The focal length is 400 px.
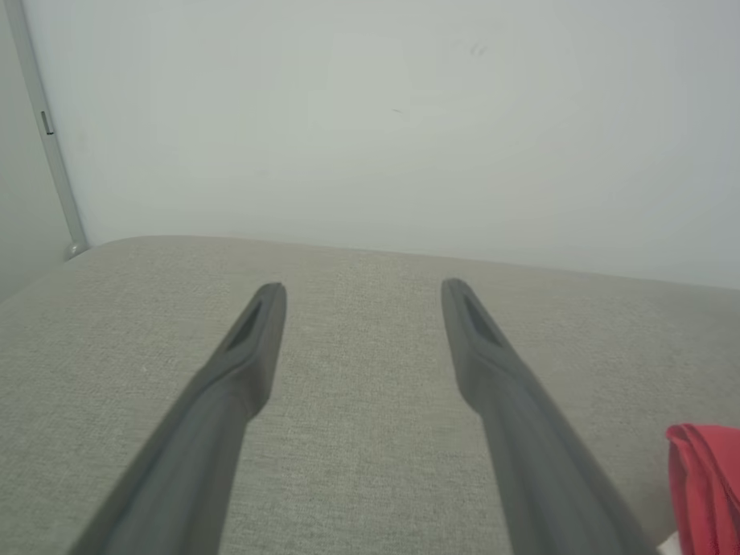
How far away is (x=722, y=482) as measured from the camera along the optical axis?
0.562ft

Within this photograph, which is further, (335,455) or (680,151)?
(680,151)

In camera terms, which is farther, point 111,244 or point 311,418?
point 111,244

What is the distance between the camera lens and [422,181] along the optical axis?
2.082 ft

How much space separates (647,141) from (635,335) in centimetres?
37.4

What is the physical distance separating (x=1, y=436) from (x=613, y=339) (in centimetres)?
48.1

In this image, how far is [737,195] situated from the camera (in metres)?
0.608

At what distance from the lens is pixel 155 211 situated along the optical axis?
27.83 inches

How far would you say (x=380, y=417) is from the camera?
274 millimetres

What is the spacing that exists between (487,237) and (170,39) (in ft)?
1.897

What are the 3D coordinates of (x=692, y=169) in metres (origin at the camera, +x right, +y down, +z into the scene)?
(0.514, -0.172, 0.593)

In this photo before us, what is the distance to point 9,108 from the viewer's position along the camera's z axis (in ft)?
1.823

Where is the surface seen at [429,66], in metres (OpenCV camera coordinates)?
(0.086, -0.305, 0.553)

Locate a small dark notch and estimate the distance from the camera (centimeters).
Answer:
(47, 122), 62.3 centimeters

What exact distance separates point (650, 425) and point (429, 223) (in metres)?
0.449

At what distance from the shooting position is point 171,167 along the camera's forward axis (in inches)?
26.07

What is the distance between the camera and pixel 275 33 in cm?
54.8

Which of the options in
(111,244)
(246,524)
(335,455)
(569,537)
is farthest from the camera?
(111,244)
